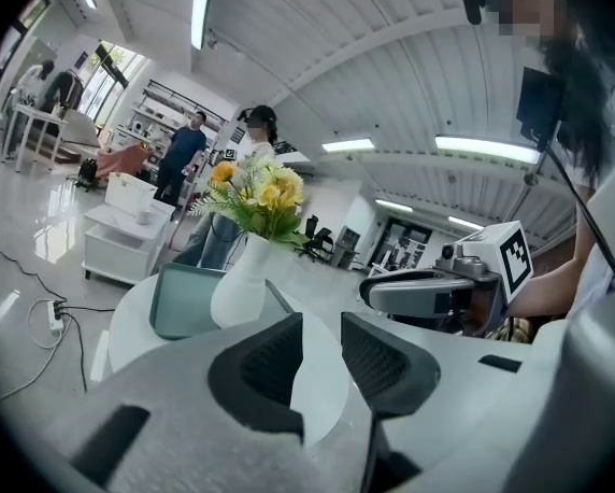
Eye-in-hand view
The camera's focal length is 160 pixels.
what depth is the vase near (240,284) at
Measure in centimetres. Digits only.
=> 27.4
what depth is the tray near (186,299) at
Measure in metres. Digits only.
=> 0.302
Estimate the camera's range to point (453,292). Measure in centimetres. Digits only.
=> 11.1
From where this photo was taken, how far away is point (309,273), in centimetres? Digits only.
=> 322.4
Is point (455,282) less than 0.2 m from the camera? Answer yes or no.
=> yes
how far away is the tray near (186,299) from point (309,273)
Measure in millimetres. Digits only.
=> 2967
